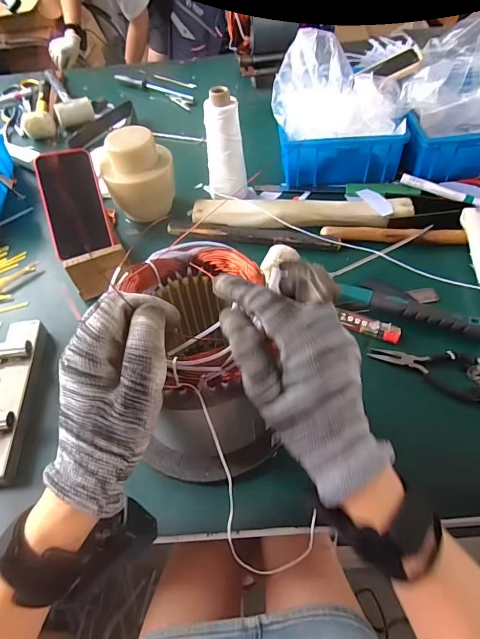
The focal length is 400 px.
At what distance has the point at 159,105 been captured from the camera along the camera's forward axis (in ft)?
2.968

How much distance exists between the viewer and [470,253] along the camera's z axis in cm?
53.2

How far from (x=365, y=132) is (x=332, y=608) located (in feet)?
2.229

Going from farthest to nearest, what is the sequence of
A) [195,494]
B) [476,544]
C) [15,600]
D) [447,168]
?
[476,544] → [447,168] → [195,494] → [15,600]

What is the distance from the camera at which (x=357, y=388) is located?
0.259 metres

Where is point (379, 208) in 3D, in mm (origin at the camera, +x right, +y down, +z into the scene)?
(208, -165, 590)

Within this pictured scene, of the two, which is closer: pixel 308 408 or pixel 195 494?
pixel 308 408

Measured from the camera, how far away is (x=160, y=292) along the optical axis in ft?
1.214

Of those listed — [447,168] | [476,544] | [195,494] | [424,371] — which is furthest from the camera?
[476,544]

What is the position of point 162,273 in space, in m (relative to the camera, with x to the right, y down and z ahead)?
(-0.070, -0.041, 0.357)

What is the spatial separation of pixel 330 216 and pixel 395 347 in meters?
0.229

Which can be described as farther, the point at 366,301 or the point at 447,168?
the point at 447,168

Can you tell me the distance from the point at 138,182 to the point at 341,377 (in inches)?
18.62

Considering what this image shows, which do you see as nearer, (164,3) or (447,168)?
(447,168)

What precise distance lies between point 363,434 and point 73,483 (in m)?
0.173

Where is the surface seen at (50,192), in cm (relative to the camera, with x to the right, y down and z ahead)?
(-36.4, -24.5, 76.3)

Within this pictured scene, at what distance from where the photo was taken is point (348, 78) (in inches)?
26.14

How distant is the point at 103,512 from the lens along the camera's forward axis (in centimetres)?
22.4

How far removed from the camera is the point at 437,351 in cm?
46.4

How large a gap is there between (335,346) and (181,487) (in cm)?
25.0

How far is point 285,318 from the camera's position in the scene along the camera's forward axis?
0.809 feet

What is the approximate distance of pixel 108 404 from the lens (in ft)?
0.725

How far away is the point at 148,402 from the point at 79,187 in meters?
0.691
